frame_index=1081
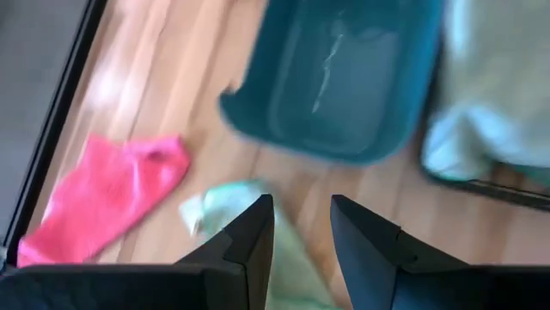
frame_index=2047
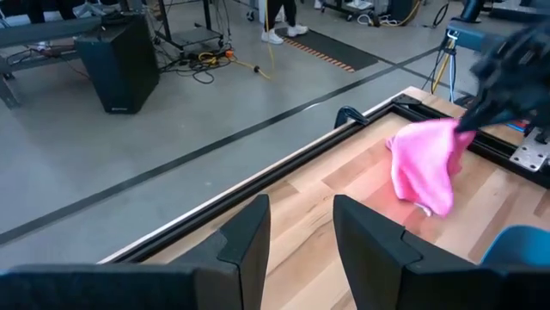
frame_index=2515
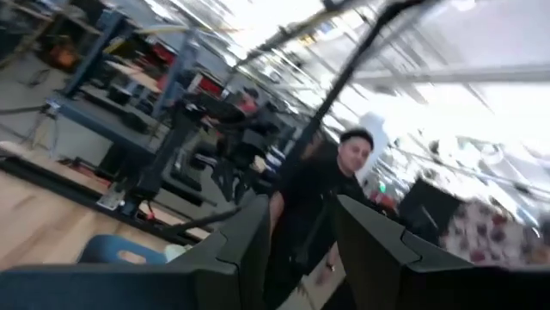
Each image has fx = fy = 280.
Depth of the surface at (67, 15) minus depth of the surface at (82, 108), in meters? 3.257
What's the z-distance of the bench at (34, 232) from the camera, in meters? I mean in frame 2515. 0.614
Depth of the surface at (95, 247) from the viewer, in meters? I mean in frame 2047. 1.381
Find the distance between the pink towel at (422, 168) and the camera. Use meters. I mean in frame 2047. 0.522
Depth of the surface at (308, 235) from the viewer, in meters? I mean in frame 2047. 0.465
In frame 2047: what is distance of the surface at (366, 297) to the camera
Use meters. 0.077
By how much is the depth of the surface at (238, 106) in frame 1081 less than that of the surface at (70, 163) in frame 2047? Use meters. 1.520
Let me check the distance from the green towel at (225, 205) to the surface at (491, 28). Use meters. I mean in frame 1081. 0.338
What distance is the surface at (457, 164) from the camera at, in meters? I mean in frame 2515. 3.949
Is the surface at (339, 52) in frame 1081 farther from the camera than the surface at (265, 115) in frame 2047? No.
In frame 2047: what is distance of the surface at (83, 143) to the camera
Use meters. 1.985
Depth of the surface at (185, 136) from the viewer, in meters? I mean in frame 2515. 0.834
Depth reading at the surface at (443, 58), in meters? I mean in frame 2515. 2.915
